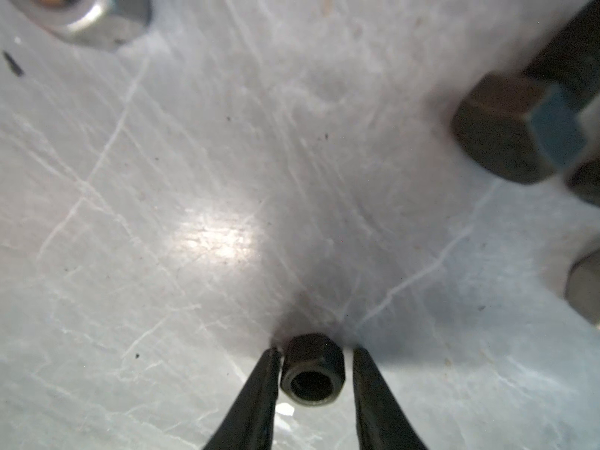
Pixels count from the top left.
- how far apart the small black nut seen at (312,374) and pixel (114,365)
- roughly 8.2 centimeters
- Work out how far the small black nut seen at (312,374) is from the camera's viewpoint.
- Roughly 9.2 centimeters from the viewpoint.
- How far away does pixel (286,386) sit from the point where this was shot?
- I'd say 8.9 centimeters.
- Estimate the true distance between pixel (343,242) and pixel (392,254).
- Around 1.6 centimeters.
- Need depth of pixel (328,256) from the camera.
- Roughly 8.0 centimeters from the viewpoint.
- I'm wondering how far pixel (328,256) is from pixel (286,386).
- About 4.6 centimeters, straight-line.
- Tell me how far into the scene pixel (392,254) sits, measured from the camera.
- Around 7.7 centimeters.
